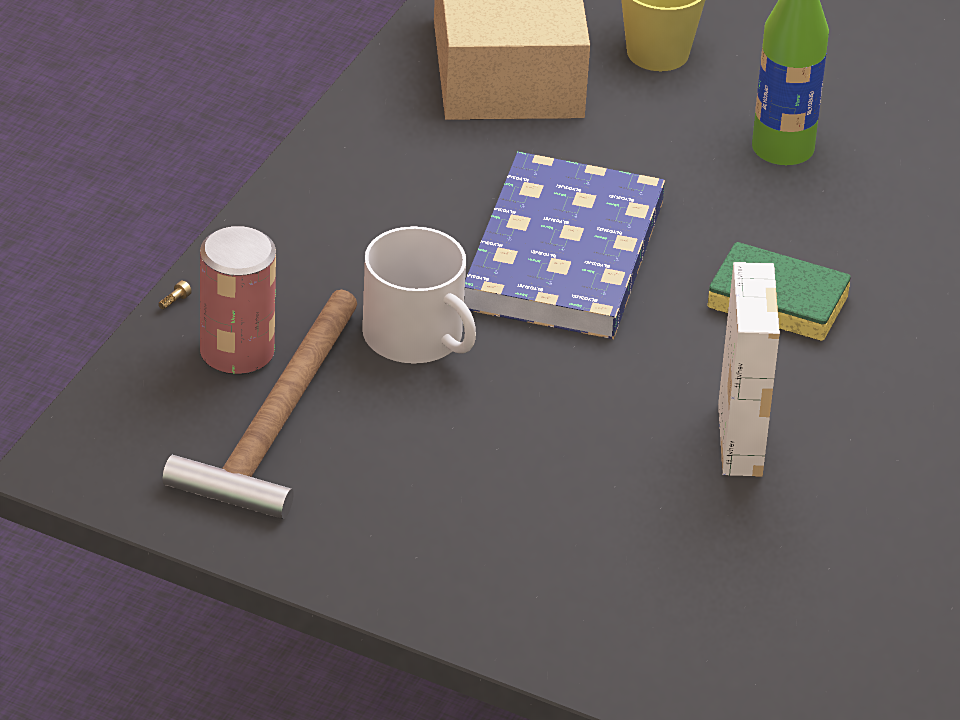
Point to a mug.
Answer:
(416, 296)

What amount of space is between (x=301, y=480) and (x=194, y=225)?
1360 mm

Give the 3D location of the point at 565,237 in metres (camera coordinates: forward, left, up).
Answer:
(3.866, -0.078, 0.112)

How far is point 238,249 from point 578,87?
1.587 ft

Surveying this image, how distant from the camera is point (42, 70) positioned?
5.178 metres

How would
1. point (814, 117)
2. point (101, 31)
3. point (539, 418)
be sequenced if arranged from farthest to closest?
1. point (101, 31)
2. point (814, 117)
3. point (539, 418)

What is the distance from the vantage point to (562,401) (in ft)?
12.253

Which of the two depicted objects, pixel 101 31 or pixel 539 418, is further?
pixel 101 31

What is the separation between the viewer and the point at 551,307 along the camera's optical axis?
379.9cm

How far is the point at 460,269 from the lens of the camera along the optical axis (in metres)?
3.735

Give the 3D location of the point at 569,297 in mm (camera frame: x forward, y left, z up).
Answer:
(3802, -80, 56)

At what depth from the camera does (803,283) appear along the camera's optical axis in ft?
12.576

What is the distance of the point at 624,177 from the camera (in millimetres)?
3937

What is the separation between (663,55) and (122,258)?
1.027 metres

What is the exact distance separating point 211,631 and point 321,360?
78.1 centimetres

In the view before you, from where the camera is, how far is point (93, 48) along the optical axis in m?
5.217

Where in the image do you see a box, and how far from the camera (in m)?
(512, 58), 3.993 m

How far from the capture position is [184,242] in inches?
194.46
